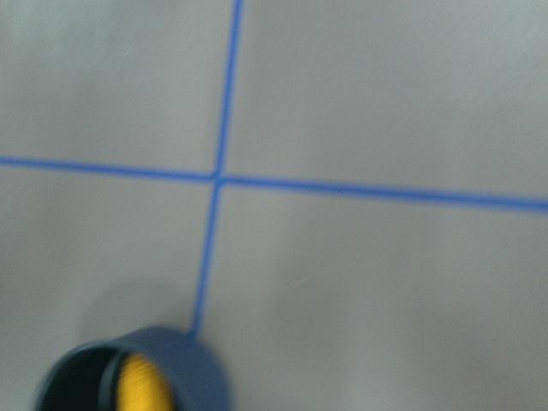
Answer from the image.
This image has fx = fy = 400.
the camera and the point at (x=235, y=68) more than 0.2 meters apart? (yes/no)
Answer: yes
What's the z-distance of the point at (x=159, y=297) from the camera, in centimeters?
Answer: From the viewpoint of this photo, the point at (x=159, y=297) is 40.2 centimeters away.
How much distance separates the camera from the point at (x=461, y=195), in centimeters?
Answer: From the viewpoint of this photo, the point at (x=461, y=195) is 35.6 centimeters away.
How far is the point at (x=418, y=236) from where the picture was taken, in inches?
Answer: Along the camera's viewing axis, the point at (x=418, y=236) is 14.2 inches out.
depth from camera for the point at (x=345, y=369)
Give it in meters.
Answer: The point at (x=345, y=369) appears at a camera distance of 0.356 meters.
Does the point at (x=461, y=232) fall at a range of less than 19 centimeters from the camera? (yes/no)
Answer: no
